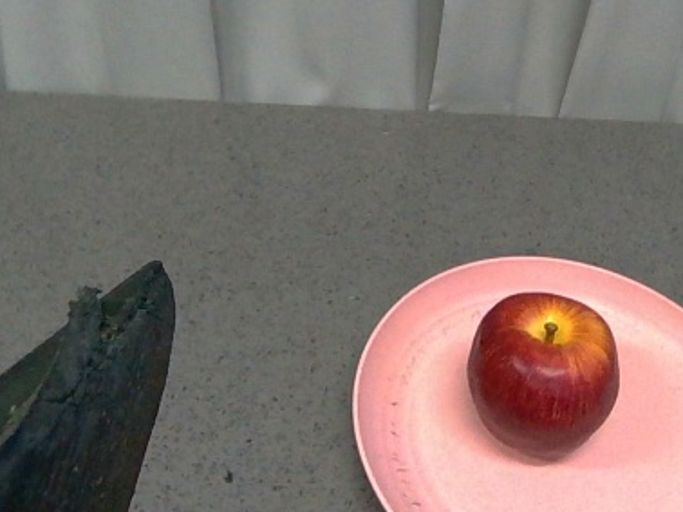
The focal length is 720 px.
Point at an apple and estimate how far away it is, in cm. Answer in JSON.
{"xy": [542, 355], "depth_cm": 35.4}
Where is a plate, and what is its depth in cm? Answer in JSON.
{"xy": [676, 487], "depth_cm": 37.6}
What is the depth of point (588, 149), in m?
0.666
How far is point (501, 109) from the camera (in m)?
0.716
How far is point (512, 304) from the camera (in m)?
0.386
